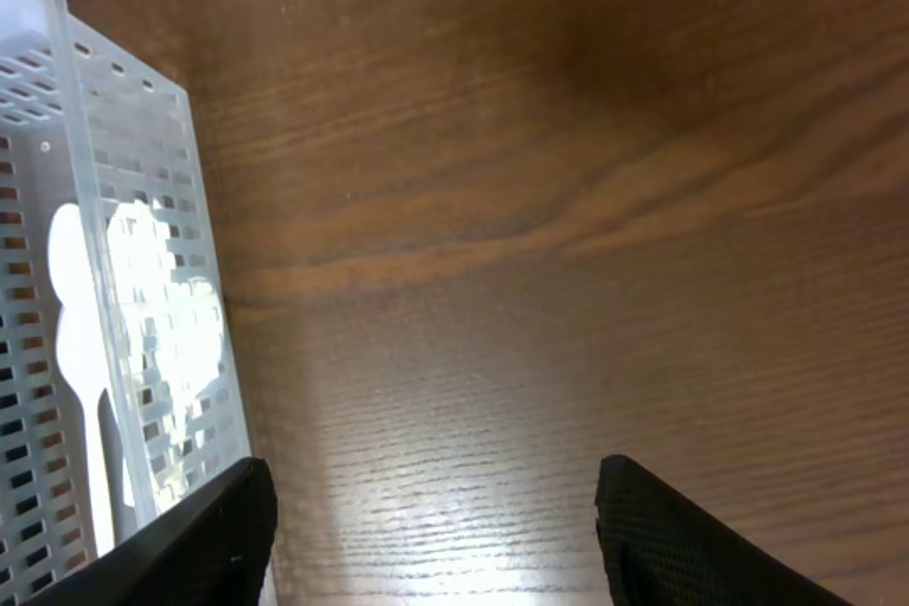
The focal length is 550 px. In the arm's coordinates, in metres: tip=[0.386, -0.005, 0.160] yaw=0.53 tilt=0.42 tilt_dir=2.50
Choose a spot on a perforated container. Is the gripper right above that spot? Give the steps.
Perforated container: at (44, 125)
Where the gripper would land: (490, 359)
Offset right in the picture ≈ -0.242 m
Offset up in the picture ≈ 0.122 m
Picture right, in the arm's axes = (cos(yaw), sin(yaw)) = (cos(0.53), sin(0.53)) = (0.863, 0.506)
Picture up, in the arm's axes = (-sin(yaw), cos(yaw)) = (-0.506, 0.863)
Move = offset right × picture right + offset up × picture up = -0.242 × (0.863, 0.506) + 0.122 × (-0.506, 0.863) = (-0.271, -0.017) m
Target = tip + move = (0.386, -0.005) + (-0.271, -0.017) = (0.115, -0.022) m
Distance to move = √((-0.271)² + (-0.017)²) = 0.272 m
Lined up (within 0.02 m)? 0.272 ≥ 0.02, so no
